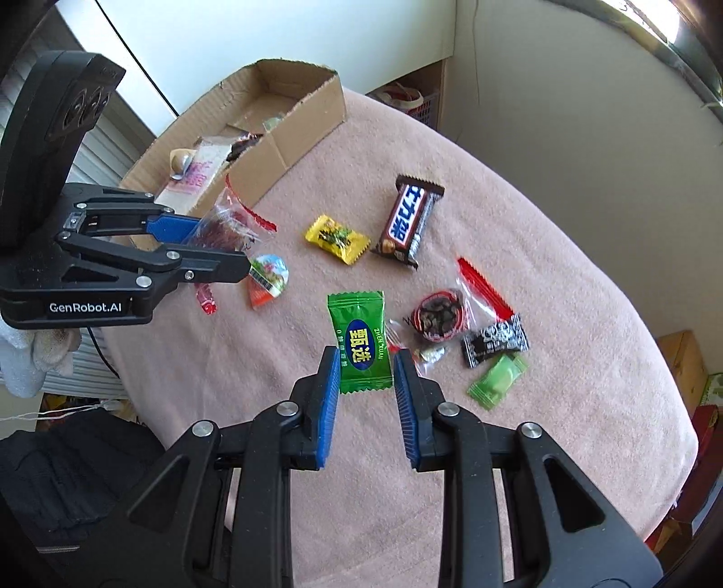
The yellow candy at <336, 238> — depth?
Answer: 21.8 cm
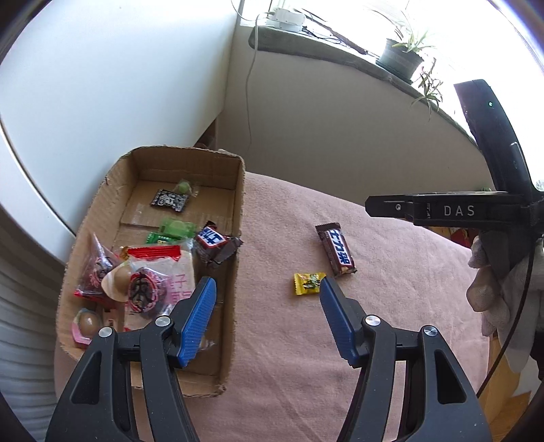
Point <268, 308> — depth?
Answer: 21.9 cm
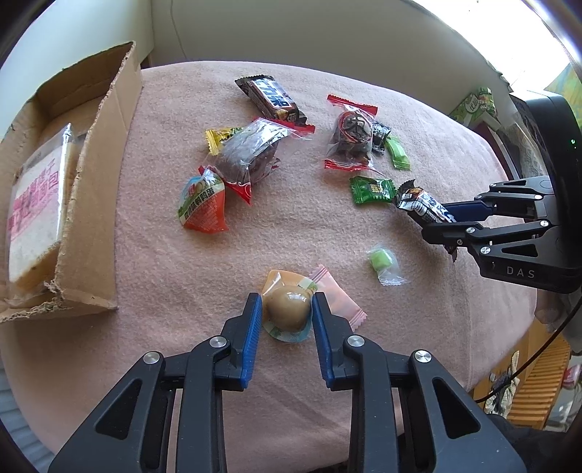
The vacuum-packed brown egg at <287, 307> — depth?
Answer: 11.8 cm
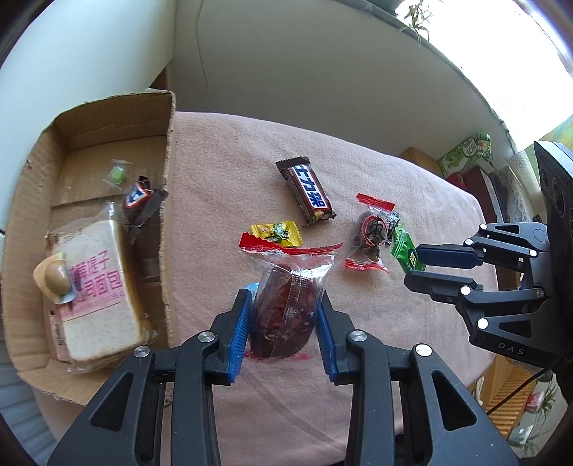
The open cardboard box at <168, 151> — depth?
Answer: 13.6 cm
